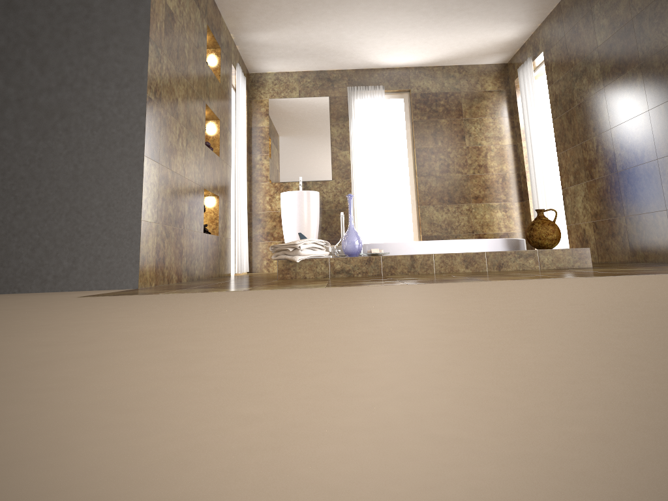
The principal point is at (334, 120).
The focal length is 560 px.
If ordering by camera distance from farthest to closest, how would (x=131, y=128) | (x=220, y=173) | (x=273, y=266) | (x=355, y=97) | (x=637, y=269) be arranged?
(x=355, y=97)
(x=273, y=266)
(x=220, y=173)
(x=131, y=128)
(x=637, y=269)

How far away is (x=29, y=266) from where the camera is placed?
3005mm

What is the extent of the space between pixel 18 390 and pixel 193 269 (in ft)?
12.3

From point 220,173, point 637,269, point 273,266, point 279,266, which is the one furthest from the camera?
point 273,266

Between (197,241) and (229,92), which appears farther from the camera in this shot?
(229,92)

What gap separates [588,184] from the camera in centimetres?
508

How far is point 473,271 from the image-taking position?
3578 mm

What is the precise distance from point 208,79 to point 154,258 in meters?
1.98

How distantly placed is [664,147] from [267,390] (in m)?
4.14

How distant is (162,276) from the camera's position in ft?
11.1

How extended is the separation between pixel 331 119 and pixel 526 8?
2.68 meters

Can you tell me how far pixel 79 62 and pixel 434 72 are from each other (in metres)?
4.87

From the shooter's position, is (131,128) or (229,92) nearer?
(131,128)

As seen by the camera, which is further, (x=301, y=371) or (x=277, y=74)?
(x=277, y=74)

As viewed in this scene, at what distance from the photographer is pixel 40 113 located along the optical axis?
10.5 ft

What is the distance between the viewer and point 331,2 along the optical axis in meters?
5.38

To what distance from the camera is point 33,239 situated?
3.04 metres

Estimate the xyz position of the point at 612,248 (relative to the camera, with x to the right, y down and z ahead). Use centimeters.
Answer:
(231, 106, 469)

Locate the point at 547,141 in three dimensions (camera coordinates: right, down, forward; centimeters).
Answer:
(255, 24, 674)

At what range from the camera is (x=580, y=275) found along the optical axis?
2.45 metres

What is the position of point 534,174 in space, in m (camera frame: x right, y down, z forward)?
(2.24, 0.60, 6.30)

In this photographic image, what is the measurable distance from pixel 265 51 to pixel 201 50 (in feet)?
6.44

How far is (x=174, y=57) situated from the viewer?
12.6 feet
